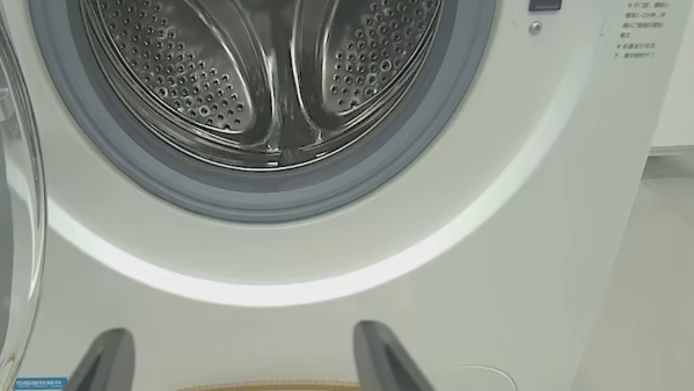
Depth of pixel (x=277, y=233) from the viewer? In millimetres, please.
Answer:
527 mm or so.
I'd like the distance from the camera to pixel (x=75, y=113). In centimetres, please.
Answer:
Around 45.5 cm.
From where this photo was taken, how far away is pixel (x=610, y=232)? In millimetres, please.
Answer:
539 mm.
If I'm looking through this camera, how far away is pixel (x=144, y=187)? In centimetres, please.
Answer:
49.4 cm from the camera.
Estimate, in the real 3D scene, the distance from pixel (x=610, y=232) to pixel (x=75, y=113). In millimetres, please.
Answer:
approx 465 mm
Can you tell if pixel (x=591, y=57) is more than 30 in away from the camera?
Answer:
Nope.
